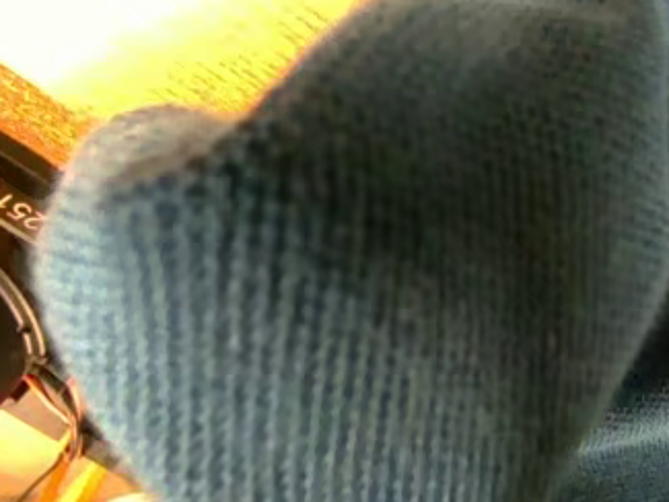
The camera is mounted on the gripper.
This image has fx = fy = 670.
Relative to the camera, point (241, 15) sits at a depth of 15.2 cm.
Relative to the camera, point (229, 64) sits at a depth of 16.0 cm.
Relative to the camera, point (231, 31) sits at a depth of 15.5 cm.
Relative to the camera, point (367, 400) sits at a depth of 5.5 cm.
